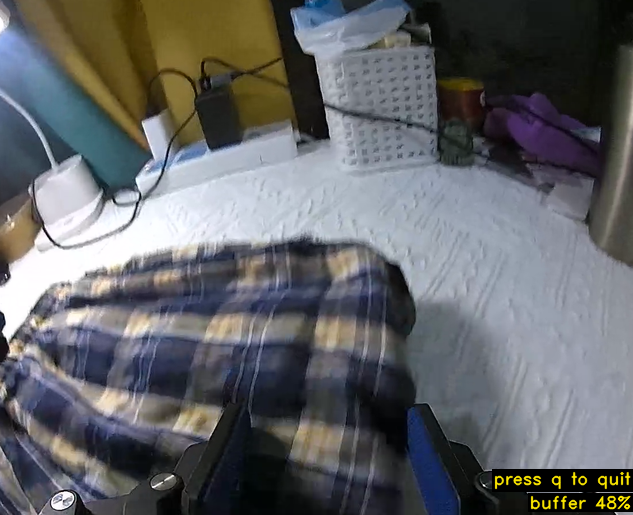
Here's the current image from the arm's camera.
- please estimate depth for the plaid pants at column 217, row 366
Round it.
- ~12 centimetres
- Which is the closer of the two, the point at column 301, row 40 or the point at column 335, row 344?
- the point at column 335, row 344
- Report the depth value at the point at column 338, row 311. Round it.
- ~14 centimetres
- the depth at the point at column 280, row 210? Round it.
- ~29 centimetres
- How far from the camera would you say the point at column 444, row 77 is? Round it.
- ~34 centimetres
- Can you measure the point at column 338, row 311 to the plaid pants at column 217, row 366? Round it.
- ~5 centimetres
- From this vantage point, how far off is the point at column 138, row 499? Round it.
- ~6 centimetres
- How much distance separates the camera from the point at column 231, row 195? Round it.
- ~32 centimetres
